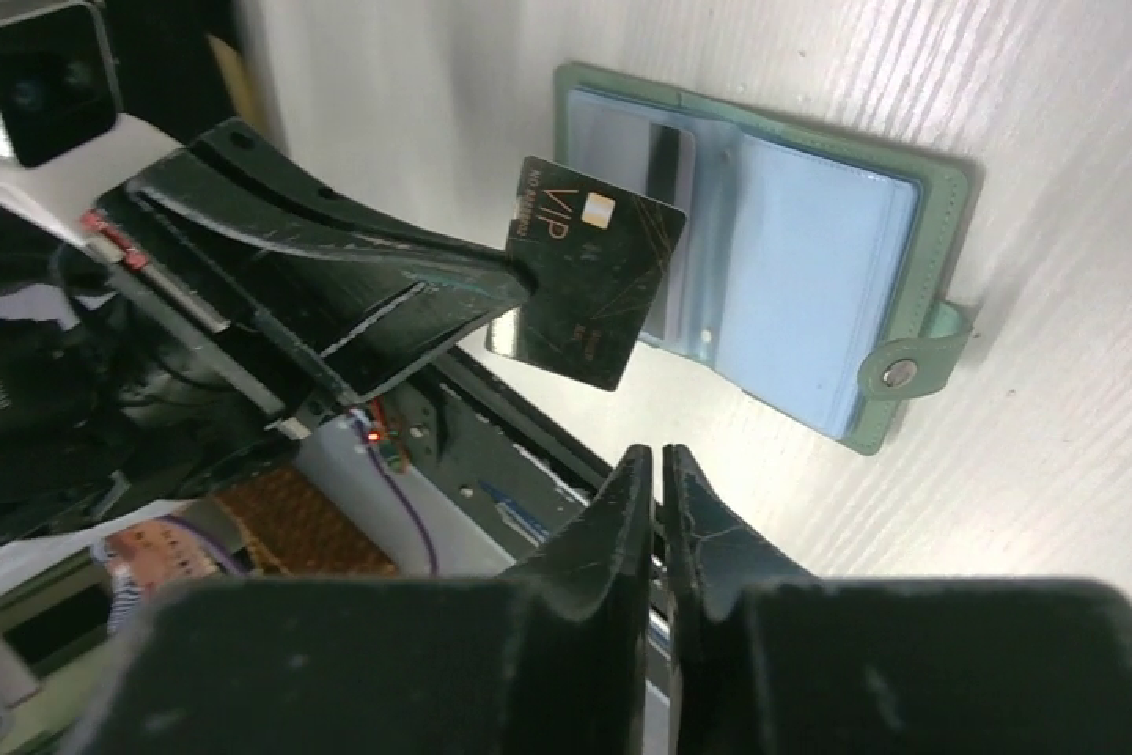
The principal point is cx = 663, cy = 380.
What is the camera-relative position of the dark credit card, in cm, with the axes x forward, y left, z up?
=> [22.8, 2.3, 4.8]
